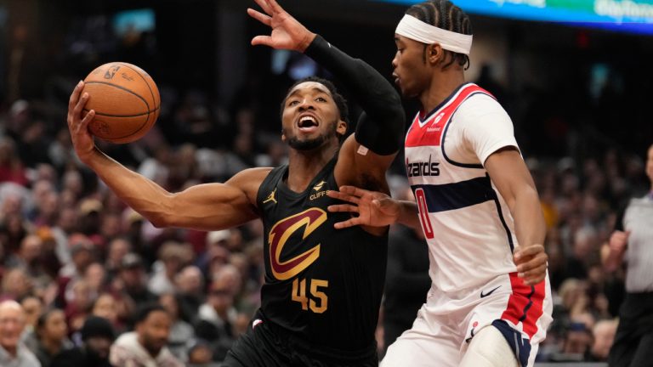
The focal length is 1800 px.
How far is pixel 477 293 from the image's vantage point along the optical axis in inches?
310

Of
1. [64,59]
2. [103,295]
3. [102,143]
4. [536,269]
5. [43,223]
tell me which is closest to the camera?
[536,269]

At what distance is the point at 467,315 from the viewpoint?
794 cm

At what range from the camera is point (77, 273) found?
17749mm

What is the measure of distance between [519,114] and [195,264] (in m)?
13.1

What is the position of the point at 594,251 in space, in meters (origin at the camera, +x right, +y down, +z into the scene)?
(3.80, 0.96, 25.52)

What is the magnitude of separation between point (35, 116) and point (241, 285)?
584 cm

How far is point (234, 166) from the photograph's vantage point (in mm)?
24793

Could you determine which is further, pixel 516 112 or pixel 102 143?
pixel 516 112

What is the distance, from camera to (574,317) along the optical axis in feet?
66.4

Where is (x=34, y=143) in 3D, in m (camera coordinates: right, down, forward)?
(-3.58, -0.50, 22.10)

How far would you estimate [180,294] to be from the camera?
18267mm

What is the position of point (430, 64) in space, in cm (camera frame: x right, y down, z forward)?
(47, -54, 819)

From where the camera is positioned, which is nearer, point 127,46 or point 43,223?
point 43,223

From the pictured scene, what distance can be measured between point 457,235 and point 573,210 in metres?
20.6

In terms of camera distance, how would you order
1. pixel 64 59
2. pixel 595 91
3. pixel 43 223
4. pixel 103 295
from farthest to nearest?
1. pixel 595 91
2. pixel 64 59
3. pixel 43 223
4. pixel 103 295

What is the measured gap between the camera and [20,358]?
13.5 metres

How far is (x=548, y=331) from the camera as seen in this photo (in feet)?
64.5

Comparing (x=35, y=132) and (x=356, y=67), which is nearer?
(x=356, y=67)

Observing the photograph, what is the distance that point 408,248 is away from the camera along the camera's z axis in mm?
14114

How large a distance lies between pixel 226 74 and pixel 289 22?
22266 mm

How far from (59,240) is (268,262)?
415 inches

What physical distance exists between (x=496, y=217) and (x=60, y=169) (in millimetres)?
15204
